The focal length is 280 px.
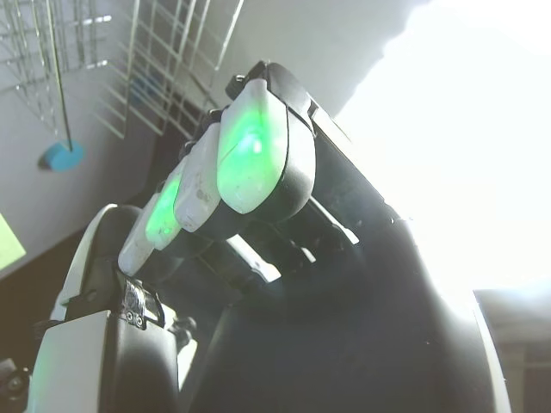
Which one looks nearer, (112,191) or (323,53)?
(323,53)

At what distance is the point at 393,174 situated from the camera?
495mm

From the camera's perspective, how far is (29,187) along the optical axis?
430 millimetres

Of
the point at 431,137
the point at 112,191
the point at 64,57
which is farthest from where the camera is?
the point at 112,191

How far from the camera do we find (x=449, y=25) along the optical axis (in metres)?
0.329

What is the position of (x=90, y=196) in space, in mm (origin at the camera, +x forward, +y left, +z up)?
(577, 417, 36)

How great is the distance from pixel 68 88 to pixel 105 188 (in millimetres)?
286

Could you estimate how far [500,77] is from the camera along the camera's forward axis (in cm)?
34.9

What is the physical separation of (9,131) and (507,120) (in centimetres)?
64.6

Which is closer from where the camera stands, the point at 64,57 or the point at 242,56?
the point at 64,57

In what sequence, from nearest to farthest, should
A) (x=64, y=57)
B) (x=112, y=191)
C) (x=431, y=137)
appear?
(x=64, y=57)
(x=431, y=137)
(x=112, y=191)

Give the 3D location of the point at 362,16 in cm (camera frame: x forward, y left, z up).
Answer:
(35.7, -9.0, 25.5)

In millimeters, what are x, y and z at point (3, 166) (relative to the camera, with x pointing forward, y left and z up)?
(364, 387, 64)

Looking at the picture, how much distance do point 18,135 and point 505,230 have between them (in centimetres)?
74.4

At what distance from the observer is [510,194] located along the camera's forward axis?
0.441 m

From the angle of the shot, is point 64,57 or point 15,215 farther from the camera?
point 15,215

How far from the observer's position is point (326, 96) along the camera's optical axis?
0.447 m

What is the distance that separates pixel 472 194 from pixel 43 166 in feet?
2.259

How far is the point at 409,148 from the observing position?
45.6 centimetres

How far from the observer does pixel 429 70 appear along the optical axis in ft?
1.214

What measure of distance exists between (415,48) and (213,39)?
1.019 feet

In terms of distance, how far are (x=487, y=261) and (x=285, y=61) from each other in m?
0.525

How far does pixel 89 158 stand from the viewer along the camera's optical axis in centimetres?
49.0
